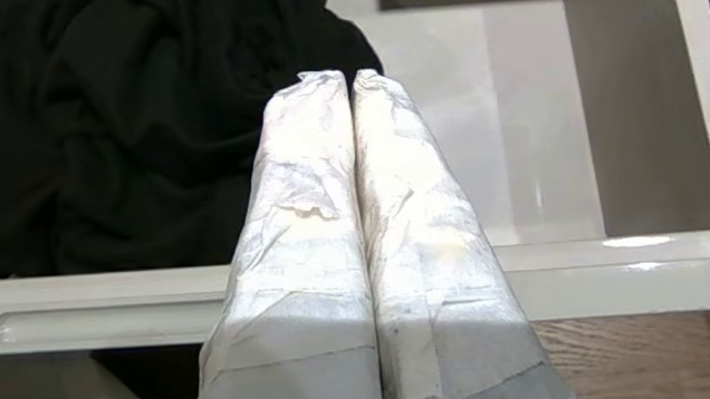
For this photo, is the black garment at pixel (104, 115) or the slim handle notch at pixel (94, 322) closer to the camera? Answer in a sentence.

Of the slim handle notch at pixel (94, 322) and the black garment at pixel (104, 115), the one nearer the lens is the slim handle notch.

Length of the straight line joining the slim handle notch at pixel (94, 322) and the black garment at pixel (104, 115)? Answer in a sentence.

Measured in 3D, the distance from the slim handle notch at pixel (94, 322) to the black garment at pixel (104, 115) is 11.7 centimeters.

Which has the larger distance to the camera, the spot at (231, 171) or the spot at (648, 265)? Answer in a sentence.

Between the spot at (648, 265) and the spot at (231, 171), the one that lies farther from the camera is the spot at (231, 171).

